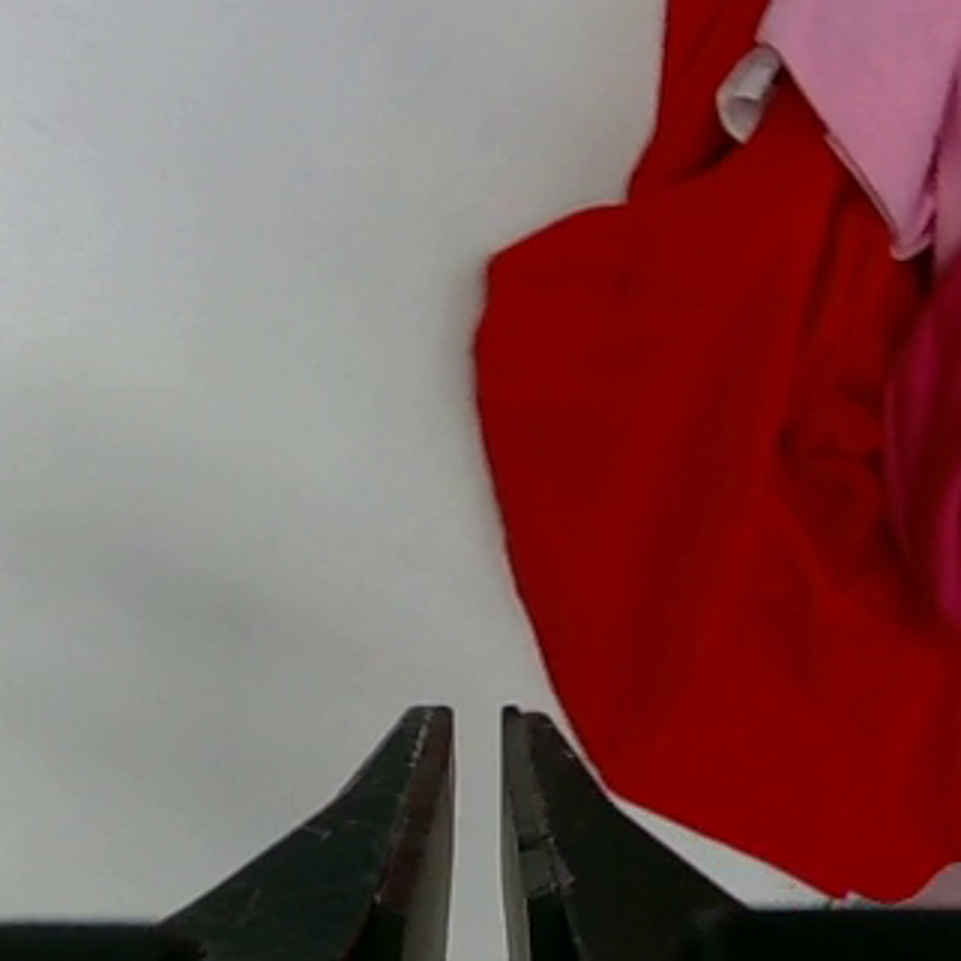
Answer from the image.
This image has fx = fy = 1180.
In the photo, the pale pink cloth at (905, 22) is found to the right of the gripper.
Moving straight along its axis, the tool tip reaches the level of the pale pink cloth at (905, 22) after 21.1 cm.
